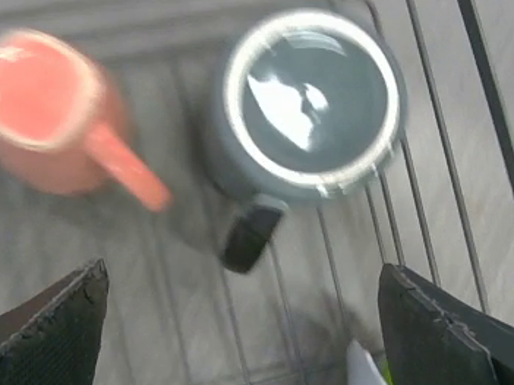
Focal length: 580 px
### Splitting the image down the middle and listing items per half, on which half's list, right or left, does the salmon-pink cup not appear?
right

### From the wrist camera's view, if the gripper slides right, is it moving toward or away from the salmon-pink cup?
away from

